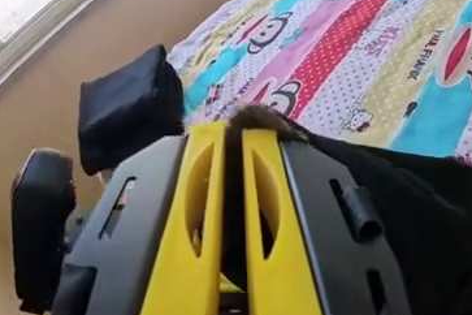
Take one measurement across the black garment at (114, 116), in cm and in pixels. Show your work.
Real size ≈ 29.4 cm
Edges: (78, 135), (179, 84)
Apparent size = √((179 - 78)² + (135 - 84)²) = 113 px
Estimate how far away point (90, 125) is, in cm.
84.3
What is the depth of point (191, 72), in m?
1.048
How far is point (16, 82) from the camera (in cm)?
128.8
